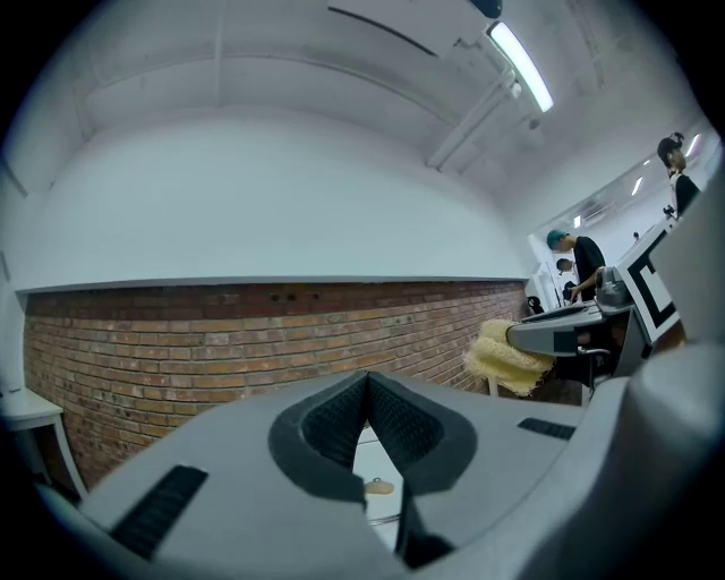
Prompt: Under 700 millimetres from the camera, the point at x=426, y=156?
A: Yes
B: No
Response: B

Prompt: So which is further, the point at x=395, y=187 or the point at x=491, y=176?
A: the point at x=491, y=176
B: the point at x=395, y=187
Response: A

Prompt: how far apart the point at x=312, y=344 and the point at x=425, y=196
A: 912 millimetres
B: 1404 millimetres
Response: B

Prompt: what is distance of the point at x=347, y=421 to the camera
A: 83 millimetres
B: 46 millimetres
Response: A

